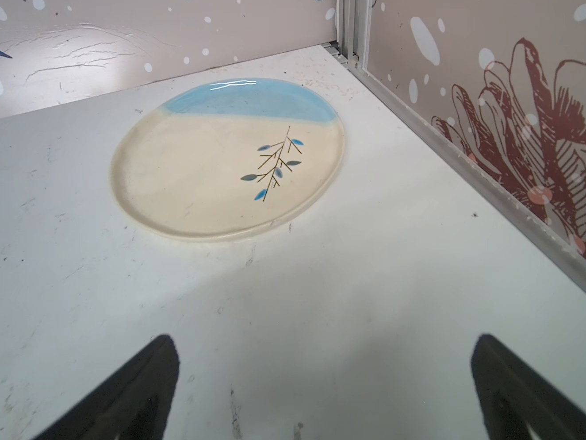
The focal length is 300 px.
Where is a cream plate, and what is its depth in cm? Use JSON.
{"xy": [197, 175], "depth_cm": 25.8}
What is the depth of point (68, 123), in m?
0.326
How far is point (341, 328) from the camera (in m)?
0.181
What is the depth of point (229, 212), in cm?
23.1
